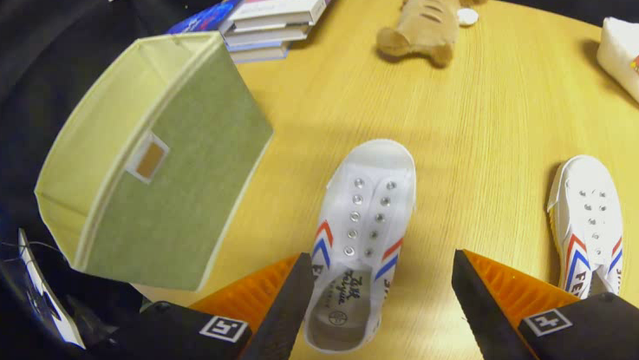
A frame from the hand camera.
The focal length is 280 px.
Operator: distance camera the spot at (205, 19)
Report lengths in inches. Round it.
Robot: 20in
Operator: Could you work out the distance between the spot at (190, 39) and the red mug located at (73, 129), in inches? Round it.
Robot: No red mug in view, so I can't say.
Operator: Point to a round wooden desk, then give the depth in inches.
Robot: (489, 108), 12in
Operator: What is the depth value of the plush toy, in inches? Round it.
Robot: 13in
